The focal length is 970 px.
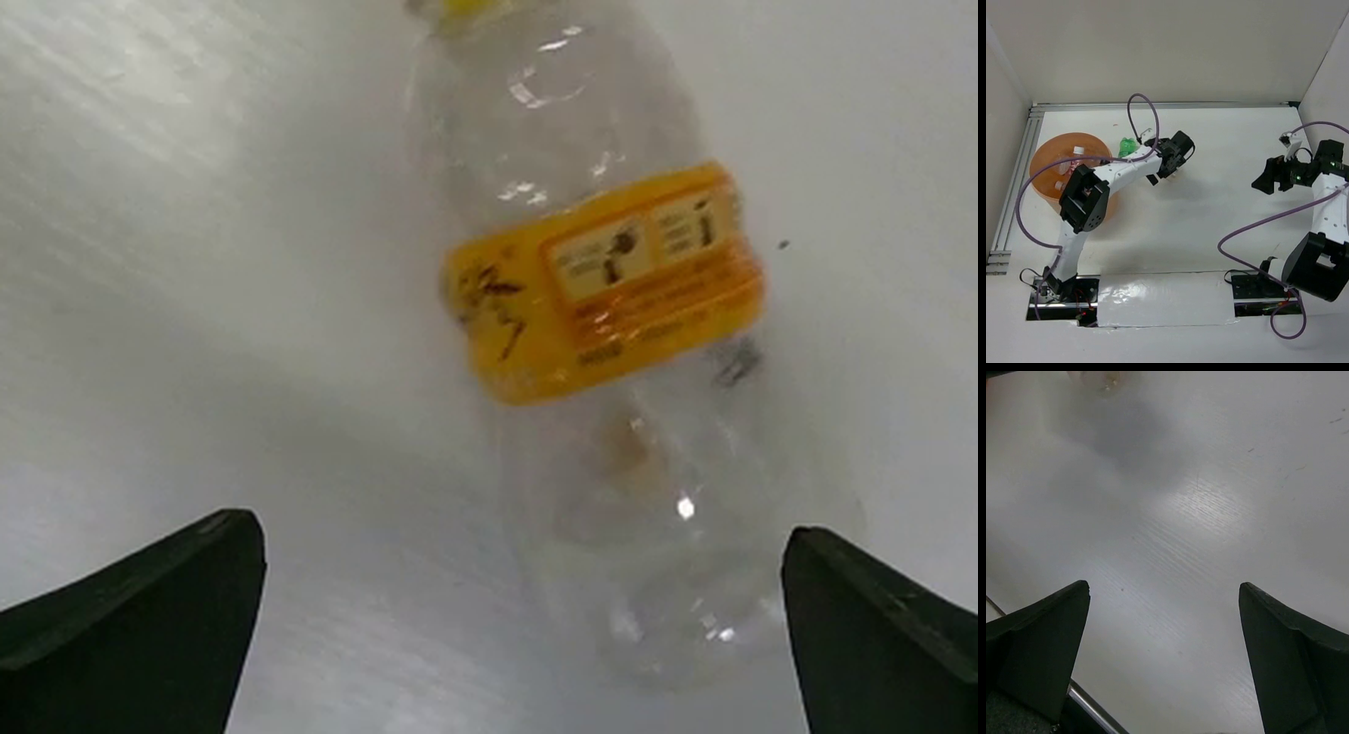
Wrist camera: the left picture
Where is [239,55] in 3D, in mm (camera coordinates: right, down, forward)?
(-46, -58, 187)

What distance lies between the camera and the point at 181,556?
12.4 cm

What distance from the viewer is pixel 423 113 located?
0.613 feet

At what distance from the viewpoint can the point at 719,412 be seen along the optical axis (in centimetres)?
21.8

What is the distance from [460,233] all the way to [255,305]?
0.140ft

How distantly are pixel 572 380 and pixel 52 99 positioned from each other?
0.11m

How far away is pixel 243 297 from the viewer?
19.5cm

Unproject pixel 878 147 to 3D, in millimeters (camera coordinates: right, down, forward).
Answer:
(87, -49, 212)

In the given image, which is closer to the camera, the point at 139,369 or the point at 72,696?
the point at 72,696

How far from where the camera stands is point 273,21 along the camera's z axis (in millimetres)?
186

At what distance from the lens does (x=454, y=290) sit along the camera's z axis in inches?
6.58

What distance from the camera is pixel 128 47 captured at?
18.3cm

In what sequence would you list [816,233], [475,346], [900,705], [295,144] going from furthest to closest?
[816,233]
[295,144]
[475,346]
[900,705]

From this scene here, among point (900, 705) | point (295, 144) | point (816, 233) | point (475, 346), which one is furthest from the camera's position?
point (816, 233)

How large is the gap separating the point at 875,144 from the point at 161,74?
0.488 feet

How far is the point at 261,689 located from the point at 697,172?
0.14 metres

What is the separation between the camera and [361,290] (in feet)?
0.65

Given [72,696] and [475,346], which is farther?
[475,346]

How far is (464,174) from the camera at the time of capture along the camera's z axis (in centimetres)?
17.3

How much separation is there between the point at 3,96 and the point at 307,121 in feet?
0.17

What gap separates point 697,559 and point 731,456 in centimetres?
2.6

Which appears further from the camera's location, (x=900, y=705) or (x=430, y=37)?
(x=430, y=37)

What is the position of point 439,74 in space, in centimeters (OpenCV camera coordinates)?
(-0.9, -5.3, 18.1)
